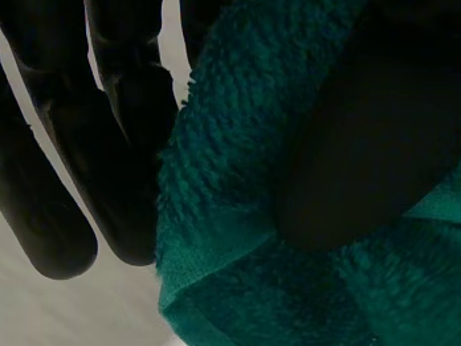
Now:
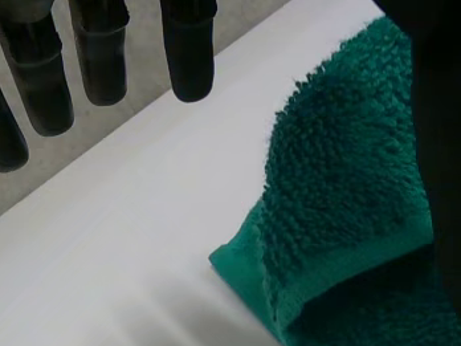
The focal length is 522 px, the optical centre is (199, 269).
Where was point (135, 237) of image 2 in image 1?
out of view
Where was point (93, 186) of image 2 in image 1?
out of view
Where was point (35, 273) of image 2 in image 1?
out of view
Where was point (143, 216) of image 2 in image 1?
out of view
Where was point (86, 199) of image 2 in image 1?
out of view
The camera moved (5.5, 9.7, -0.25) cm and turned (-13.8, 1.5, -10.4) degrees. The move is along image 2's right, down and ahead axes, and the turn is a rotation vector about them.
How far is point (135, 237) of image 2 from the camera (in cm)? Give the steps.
Match in image 1: out of view, so can't triangulate
Depth by eye ≈ 36.5 cm
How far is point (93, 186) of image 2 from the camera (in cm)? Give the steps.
Match in image 1: out of view, so can't triangulate
Depth by eye ≈ 52.0 cm
